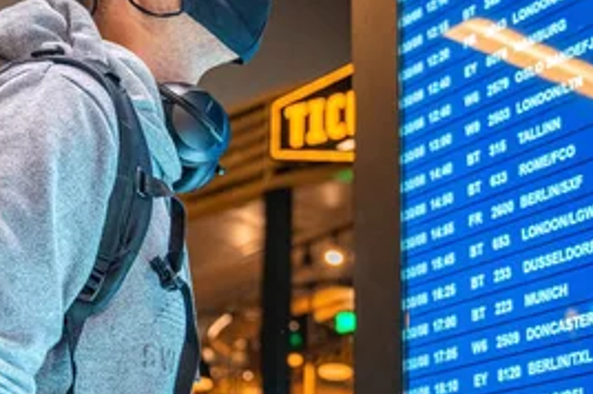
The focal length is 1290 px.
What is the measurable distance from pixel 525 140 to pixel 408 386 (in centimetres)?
45

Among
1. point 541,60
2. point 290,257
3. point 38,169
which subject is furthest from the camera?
point 290,257

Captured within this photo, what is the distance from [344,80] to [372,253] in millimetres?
2287

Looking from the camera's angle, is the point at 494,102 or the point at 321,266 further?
the point at 321,266

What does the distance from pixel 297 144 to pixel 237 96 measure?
4.82ft

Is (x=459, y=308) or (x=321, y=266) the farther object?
(x=321, y=266)

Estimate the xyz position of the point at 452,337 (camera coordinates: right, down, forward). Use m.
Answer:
(0.24, 0.22, 2.00)

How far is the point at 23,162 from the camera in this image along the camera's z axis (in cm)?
127

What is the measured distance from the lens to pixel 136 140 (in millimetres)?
1385

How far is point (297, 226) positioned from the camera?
6.99m

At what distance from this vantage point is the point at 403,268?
213 centimetres

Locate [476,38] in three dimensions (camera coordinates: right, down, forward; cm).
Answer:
(29, -25, 207)

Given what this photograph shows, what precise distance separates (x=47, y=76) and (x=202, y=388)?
8.18 metres

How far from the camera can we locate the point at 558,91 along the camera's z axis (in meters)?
1.88

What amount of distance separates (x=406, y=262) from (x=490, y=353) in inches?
10.8

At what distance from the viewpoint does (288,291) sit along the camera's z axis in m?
6.24

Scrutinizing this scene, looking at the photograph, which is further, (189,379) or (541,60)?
(541,60)

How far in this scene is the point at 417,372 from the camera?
206 centimetres

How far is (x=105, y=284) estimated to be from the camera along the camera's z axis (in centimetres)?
136

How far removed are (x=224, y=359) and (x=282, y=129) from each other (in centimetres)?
432

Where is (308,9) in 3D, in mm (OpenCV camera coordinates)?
(56, -865, 5980)

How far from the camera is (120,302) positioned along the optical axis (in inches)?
56.1

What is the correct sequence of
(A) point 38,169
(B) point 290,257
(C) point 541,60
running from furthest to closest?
(B) point 290,257
(C) point 541,60
(A) point 38,169
